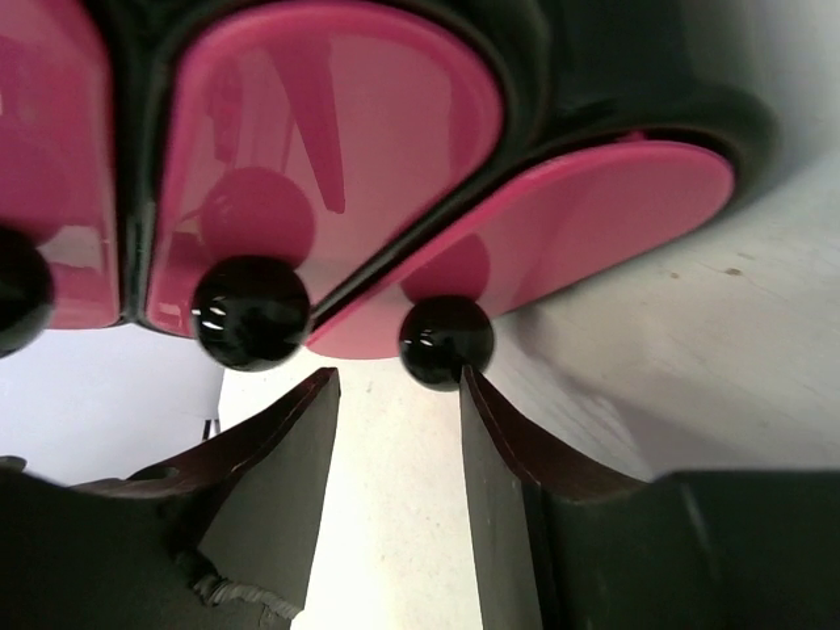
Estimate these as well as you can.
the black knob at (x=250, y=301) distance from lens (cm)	12.6
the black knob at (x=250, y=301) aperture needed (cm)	2.9
